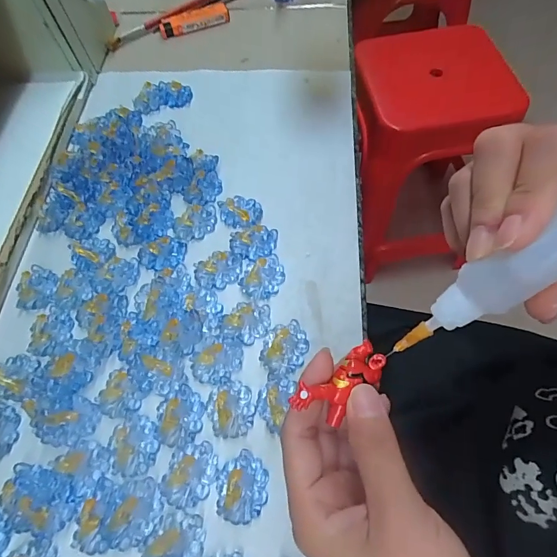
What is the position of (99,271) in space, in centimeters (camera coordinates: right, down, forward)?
(-13.8, -0.5, 30.3)

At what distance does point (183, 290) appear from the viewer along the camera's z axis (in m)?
0.298

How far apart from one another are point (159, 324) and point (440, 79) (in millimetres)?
746

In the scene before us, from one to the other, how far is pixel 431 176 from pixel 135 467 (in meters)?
1.434

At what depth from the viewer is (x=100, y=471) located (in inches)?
9.51

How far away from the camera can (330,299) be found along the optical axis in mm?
289

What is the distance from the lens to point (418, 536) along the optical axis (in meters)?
0.141

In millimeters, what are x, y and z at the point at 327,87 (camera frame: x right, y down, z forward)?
(50, -191, 398)

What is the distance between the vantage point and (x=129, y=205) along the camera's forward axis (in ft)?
1.073

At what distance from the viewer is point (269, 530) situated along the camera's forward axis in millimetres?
225

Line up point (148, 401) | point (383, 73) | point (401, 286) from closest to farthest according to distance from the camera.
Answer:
point (148, 401) < point (383, 73) < point (401, 286)

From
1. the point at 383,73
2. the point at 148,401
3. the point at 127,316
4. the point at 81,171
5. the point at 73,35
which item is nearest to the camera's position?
the point at 148,401

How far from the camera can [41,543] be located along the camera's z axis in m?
0.226

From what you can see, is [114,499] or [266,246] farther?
[266,246]

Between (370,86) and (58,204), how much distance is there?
0.634 m

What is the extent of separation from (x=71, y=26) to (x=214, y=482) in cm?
42.2

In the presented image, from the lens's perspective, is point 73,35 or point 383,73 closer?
point 73,35

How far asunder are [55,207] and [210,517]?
0.271 metres

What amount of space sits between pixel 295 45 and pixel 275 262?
306mm

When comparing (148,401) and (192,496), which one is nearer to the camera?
(192,496)

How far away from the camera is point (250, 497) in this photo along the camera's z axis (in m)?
0.231

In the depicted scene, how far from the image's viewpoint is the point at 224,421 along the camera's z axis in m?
0.247

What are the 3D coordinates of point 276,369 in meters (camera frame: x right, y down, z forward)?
(-0.001, 0.062, 0.264)
